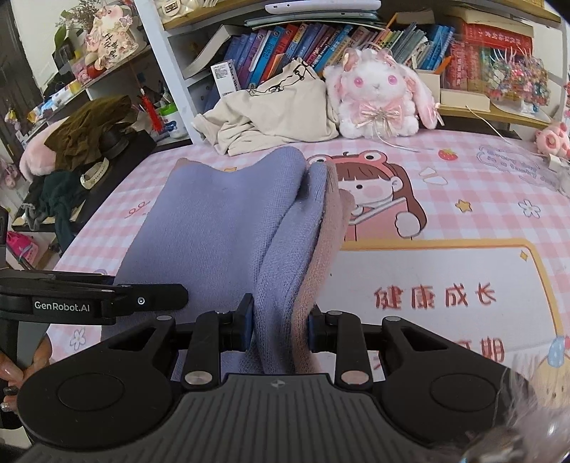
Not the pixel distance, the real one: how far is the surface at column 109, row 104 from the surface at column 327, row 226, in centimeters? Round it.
~77 cm
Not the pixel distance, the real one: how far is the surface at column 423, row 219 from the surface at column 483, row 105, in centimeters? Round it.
~39 cm
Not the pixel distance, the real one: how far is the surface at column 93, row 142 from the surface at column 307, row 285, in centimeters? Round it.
~72 cm
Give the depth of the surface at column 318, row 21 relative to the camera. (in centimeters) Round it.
~43 cm
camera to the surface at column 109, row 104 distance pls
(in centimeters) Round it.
~58 cm
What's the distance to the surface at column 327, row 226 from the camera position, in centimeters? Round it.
~14 cm
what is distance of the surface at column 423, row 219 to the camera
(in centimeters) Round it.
~30 cm
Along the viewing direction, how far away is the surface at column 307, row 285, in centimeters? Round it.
~12 cm
